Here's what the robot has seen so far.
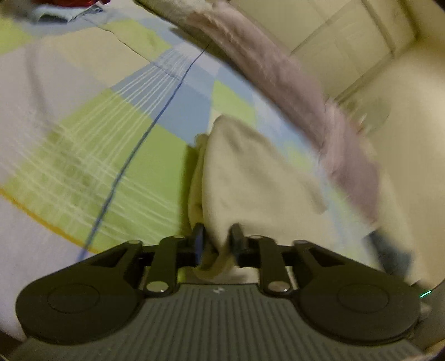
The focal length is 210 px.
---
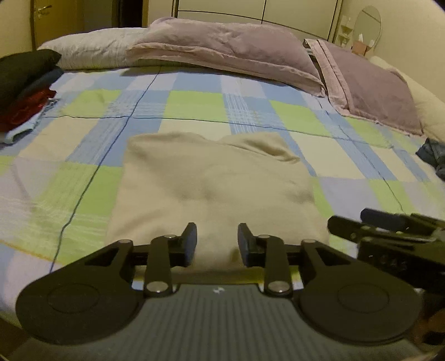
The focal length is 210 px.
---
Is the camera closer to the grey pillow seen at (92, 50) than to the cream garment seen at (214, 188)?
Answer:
no
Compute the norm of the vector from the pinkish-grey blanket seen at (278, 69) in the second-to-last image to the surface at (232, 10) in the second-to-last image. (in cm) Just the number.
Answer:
27.9
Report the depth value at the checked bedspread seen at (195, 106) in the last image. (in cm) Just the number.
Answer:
49.1
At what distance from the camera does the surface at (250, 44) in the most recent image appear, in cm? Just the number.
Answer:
64.1
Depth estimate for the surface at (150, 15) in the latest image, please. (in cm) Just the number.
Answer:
154.9
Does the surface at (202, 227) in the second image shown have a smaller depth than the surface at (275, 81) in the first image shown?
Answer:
yes
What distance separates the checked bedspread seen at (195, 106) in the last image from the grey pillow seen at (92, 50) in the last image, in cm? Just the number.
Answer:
55.0
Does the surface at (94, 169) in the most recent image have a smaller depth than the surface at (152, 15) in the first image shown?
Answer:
yes
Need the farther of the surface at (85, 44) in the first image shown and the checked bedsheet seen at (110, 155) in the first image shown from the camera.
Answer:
surface at (85, 44) in the first image shown
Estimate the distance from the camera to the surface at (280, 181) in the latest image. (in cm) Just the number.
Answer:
23.9
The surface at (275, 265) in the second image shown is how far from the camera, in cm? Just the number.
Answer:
7.3
